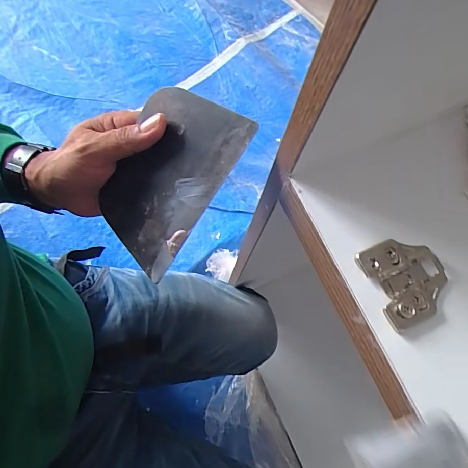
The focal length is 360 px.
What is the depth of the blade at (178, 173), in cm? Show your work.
Edge pixels: (251, 119), (148, 277)
Actual span ~ 15.0 cm
Span in the image = sqrt((251 - 148)**2 + (277 - 119)**2) = 189 px
Depth = focal length * actual span / span in the image = 360 * 15.0 / 189 = 28.6 cm
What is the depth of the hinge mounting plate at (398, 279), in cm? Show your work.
Edge pixels: (386, 239), (429, 318)
Actual span ~ 5.7 cm
Span in the image = sqrt((429 - 386)**2 + (318 - 239)**2) = 90 px
Depth = focal length * actual span / span in the image = 360 * 5.7 / 90 = 22.8 cm
